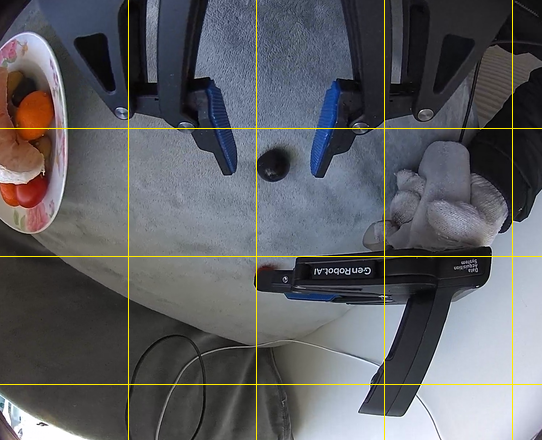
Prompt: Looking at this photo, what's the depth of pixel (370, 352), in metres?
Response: Around 0.266 m.

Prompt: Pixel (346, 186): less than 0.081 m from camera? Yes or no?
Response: no

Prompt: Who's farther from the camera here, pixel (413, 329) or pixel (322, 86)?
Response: Pixel (322, 86) is farther.

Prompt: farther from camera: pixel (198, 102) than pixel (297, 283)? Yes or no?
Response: no

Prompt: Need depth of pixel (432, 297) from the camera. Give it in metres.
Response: I'd estimate 0.094 m.

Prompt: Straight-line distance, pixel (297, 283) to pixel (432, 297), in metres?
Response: Straight line: 0.080 m.

